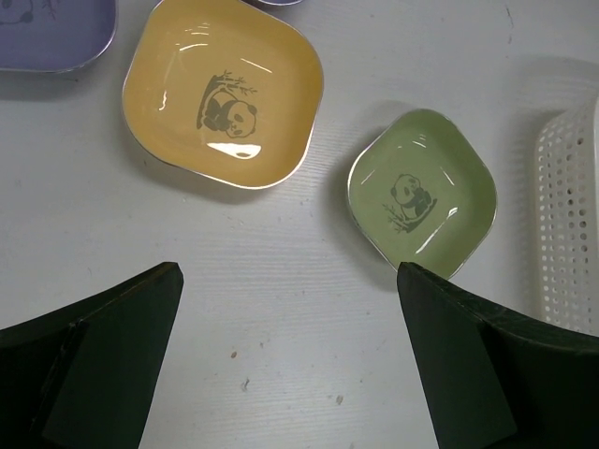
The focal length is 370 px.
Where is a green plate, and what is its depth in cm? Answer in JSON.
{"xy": [423, 195], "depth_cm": 36.5}
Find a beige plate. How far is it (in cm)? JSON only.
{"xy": [223, 88], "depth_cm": 30.7}
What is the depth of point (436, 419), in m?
0.111
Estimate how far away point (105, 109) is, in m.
0.280
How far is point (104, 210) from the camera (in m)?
0.277
